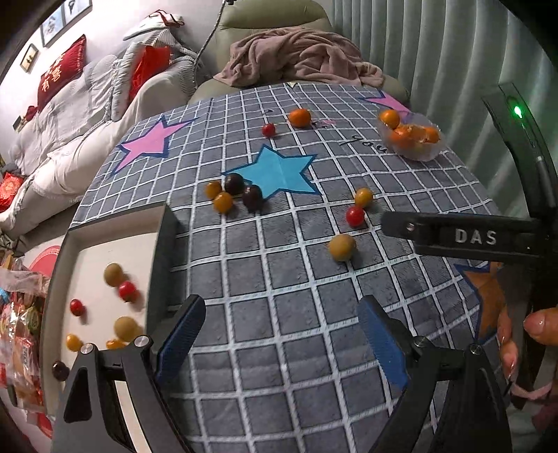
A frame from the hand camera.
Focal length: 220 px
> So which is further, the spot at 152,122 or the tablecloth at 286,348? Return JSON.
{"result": "spot at 152,122"}
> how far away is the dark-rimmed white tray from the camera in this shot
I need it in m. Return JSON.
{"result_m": 0.220}
